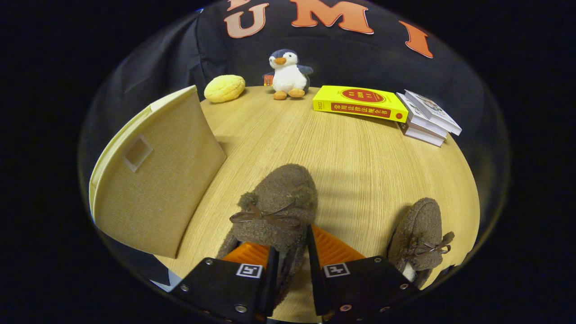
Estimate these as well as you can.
<question>Please compare the fuzzy brown shoe located at (275, 211) and the bench located at (360, 157) and say which is nearer to the camera. Tell me briefly.</question>
<answer>Looks like the fuzzy brown shoe.</answer>
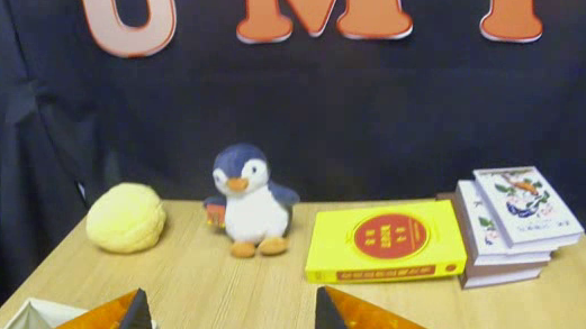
<question>Please compare the thick yellow book located at (386, 240) and the point at (306, 199) and say which is nearer to the camera. Tell me briefly.</question>
<answer>Looks like the thick yellow book located at (386, 240).</answer>
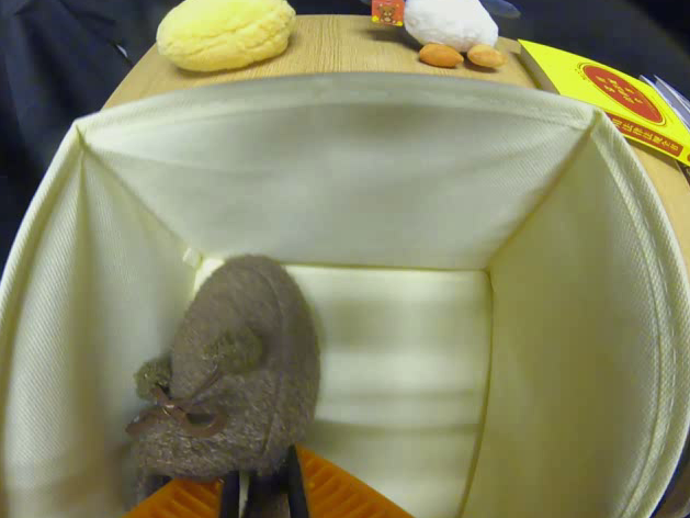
<question>Please compare the table located at (332, 45) and the brown fuzzy shoe located at (240, 374) and say which is nearer to the camera. Tell me briefly.</question>
<answer>Looks like the brown fuzzy shoe.</answer>
